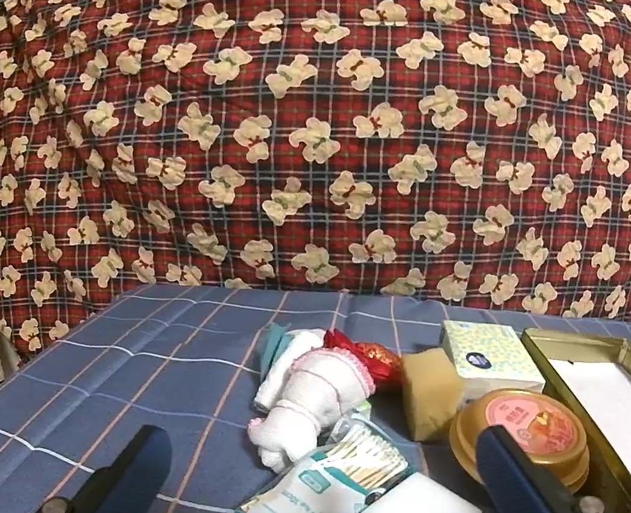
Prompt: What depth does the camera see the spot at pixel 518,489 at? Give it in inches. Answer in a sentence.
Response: The distance between the lens and the spot at pixel 518,489 is 2.6 in.

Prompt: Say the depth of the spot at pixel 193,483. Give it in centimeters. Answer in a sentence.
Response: From the viewpoint of this photo, the spot at pixel 193,483 is 21.5 cm away.

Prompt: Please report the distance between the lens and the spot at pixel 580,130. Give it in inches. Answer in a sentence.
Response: The camera sees the spot at pixel 580,130 at a depth of 20.4 in.

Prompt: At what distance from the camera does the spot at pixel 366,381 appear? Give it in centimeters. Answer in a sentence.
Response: The spot at pixel 366,381 appears at a camera distance of 25.8 cm.

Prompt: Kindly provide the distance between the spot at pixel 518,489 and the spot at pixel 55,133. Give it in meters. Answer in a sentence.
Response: The estimated distance from the spot at pixel 55,133 to the spot at pixel 518,489 is 0.869 m.

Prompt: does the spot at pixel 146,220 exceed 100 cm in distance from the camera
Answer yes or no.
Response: No

